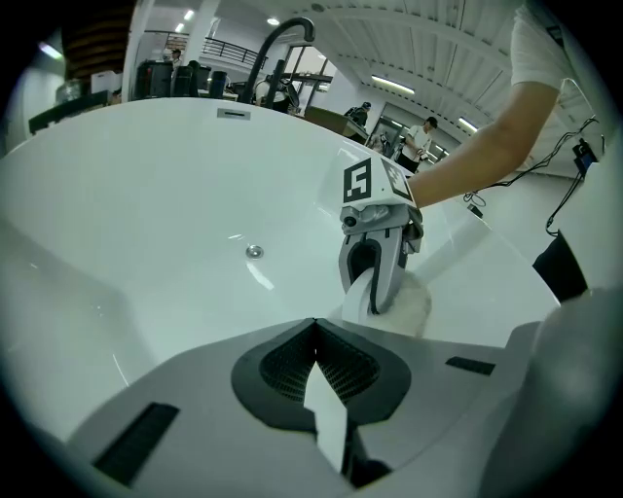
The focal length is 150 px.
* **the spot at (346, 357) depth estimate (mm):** 70
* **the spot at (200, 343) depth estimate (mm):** 277
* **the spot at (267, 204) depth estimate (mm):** 622
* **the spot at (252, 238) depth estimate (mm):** 578
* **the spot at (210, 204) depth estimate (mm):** 411
